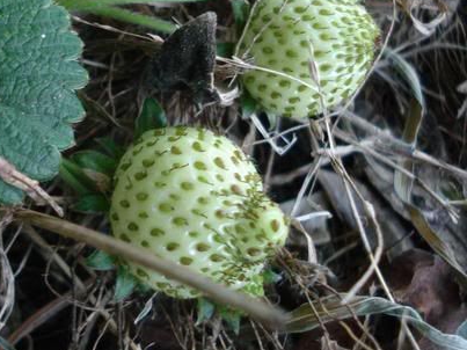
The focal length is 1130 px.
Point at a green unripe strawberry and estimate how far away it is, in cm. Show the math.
Location: (195, 209)
Opposite edges: (125, 153), (262, 264)
Size in the image = √((262 − 125)² + (264 − 153)²) = 176 px
Real size ≈ 3.1 cm
Depth = focal length × real size / size in the image = 1130 × 3.1 / 176 = 19.9 cm
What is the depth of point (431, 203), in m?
0.26
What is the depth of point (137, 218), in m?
0.20
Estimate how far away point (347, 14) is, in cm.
21.8
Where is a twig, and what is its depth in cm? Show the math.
Location: (158, 264)
Opposite edges: (12, 211), (285, 320)
Size in the image = √((285 − 12)² + (320 − 211)²) = 294 px
Real size ≈ 4.1 cm
Depth = focal length × real size / size in the image = 1130 × 4.1 / 294 = 15.8 cm
